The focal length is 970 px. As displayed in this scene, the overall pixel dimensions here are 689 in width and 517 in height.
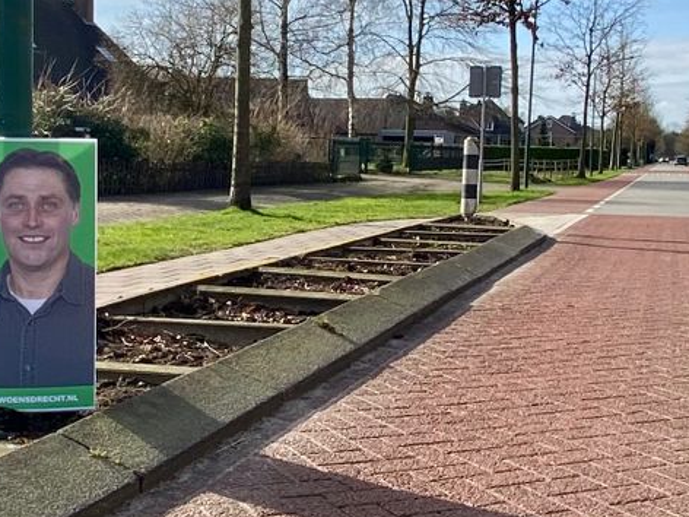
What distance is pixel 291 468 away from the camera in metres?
4.23

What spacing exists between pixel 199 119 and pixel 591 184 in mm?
24397

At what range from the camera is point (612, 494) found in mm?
4086

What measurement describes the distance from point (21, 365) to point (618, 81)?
55.0 metres

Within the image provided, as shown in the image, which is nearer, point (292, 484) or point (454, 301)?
point (292, 484)

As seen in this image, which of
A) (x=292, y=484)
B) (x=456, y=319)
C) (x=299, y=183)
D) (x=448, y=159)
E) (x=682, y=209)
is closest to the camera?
(x=292, y=484)

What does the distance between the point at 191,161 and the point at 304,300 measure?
1722cm

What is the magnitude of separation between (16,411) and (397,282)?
473 cm

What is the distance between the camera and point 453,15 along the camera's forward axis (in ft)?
134

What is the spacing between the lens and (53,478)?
3.59 metres

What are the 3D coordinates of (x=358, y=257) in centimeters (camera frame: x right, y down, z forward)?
(15, -1, 1085)

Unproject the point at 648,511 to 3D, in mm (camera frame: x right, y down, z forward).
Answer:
(1198, 998, 3904)

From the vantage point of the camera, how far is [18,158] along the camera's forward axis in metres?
4.07

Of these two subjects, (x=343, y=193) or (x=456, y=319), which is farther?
(x=343, y=193)

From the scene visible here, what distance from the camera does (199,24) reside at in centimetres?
3409

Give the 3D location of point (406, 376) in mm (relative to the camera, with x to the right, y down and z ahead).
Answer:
(380, 722, 6022)

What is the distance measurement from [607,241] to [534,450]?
452 inches

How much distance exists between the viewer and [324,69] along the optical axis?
44503mm

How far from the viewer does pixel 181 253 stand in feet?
37.2

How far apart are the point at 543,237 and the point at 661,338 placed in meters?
8.03

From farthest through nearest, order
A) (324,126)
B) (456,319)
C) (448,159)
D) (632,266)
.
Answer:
(448,159) → (324,126) → (632,266) → (456,319)

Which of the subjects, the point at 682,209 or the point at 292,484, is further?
the point at 682,209

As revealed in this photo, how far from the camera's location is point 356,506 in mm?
3806
